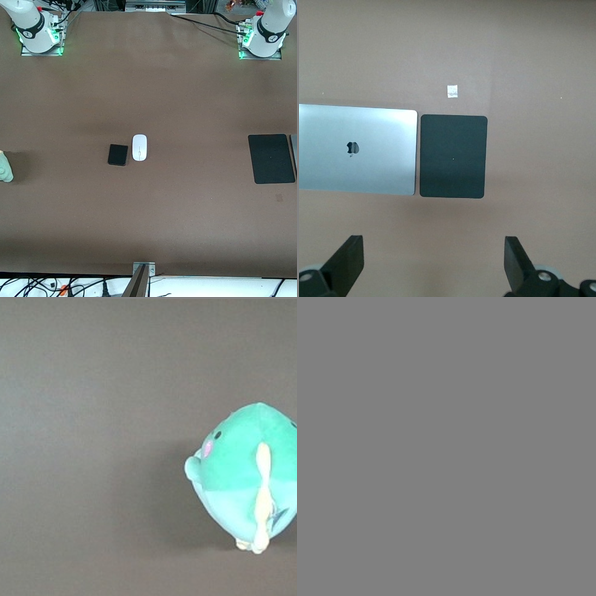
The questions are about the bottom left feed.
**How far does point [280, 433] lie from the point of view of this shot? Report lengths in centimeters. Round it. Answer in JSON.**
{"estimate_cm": 41}

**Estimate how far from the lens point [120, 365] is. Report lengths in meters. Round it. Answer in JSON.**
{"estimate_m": 0.59}

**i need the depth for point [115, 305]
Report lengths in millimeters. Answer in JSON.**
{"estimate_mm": 590}

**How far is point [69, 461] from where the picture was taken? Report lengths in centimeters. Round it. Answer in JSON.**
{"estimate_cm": 59}

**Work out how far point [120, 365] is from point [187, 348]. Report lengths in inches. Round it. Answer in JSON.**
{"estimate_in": 3}

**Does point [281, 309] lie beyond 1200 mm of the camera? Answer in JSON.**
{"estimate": false}

